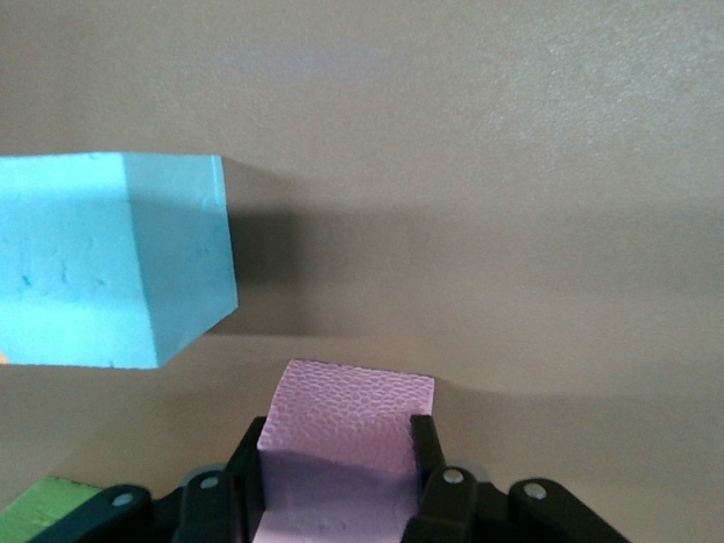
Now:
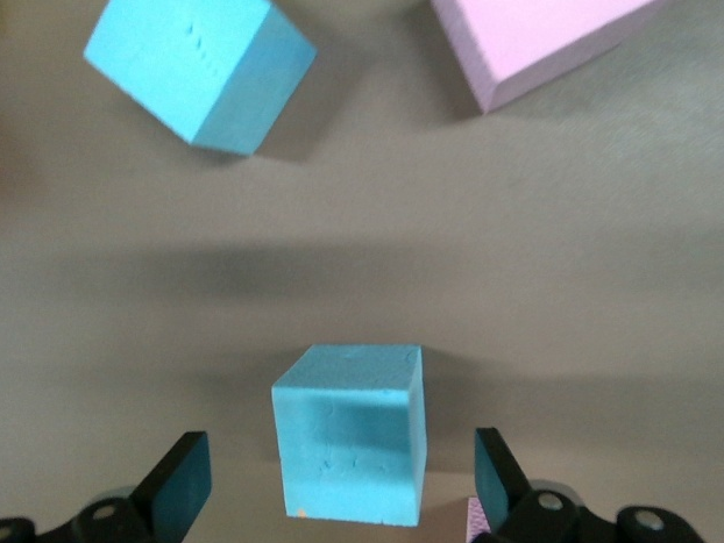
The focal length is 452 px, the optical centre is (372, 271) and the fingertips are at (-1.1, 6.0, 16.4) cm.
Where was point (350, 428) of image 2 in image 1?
[51, 221]
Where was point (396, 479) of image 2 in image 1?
[123, 299]
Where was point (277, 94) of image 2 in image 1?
out of view
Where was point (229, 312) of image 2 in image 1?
out of view
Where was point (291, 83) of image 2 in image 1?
out of view
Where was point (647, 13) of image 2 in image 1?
out of view
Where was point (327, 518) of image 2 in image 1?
[38, 362]
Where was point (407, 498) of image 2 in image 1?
[141, 326]
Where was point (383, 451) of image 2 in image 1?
[100, 256]
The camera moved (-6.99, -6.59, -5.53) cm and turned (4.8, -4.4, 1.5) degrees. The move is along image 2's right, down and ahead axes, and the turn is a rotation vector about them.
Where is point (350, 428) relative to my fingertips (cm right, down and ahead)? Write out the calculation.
Match in image 1: (51, 221)
Lens distortion: small
Without the rotation = (51, 221) rotated by (-4.8, 4.4, -1.5) degrees = (101, 268)
Disparity in x = 101 − 350 = -249 px
Pixels from centre = 101 − 372 = -271 px
Depth = (focal length × move right − pixels from centre × move ahead) ÷ disparity = (452 × (-6.99) − (-271) × (-5.53)) ÷ (-249) = (-3159.48 − 1498.63) ÷ (-249) = -4658.11 ÷ (-249) = 18.7 cm
Right of the camera = (x − centre x) × depth ÷ focal length = (350 − 372) × 18.7 ÷ 452 = -0.9 cm
Down from the camera = (y − centre y) × depth ÷ focal length = (428 − 271) × 18.7 ÷ 452 = 6.5 cm
From the fingertips = (right, down, depth) − fingertips = (-0.9, 6.5, 18.7) − (-1.1, 6.0, 16.4) = (0.2, 0.5, 2.3) cm
Would the fingertips close on that exact spot? no
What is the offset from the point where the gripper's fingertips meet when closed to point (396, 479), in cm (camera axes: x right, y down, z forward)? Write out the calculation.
Match in image 1: (123, 299)
Lens distortion: small
Without the rotation = (123, 299) rotated by (-4.8, 4.4, -1.5) degrees = (166, 341)
Disparity in x = 166 − 396 = -230 px
Pixels from centre = 166 − 372 = -206 px
Depth = (focal length × move right − pixels from centre × move ahead) ÷ disparity = (452 × (-6.99) − (-206) × (-5.53)) ÷ (-230) = (-3159.48 − 1139.18) ÷ (-230) = -4298.66 ÷ (-230) = 18.7 cm
Right of the camera = (x − centre x) × depth ÷ focal length = (396 − 372) × 18.7 ÷ 452 = 1.0 cm
Down from the camera = (y − centre y) × depth ÷ focal length = (479 − 271) × 18.7 ÷ 452 = 8.6 cm
From the fingertips = (right, down, depth) − fingertips = (1.0, 8.6, 18.7) − (-1.1, 6.0, 16.4) = (2.1, 2.6, 2.3) cm
Would the fingertips close on that exact spot? no
